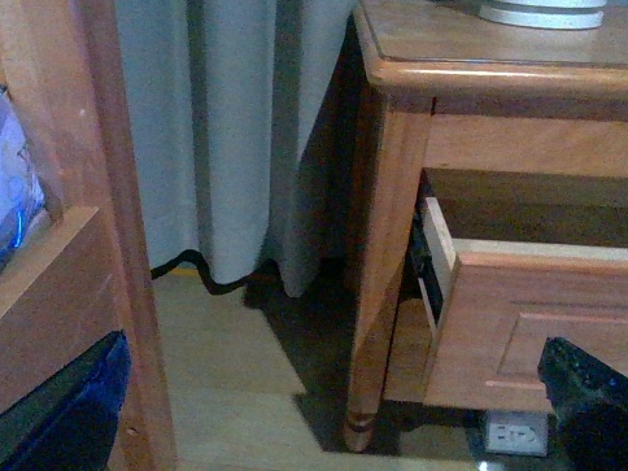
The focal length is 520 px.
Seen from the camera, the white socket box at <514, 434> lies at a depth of 26.0 inches.
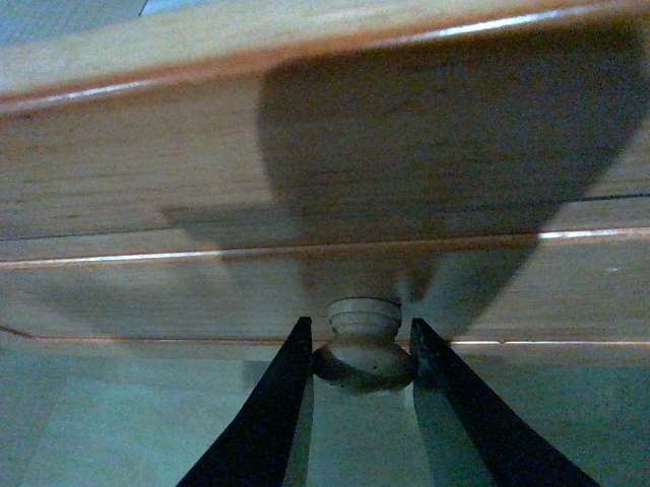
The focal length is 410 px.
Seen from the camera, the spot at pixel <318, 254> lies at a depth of 3.2 inches.
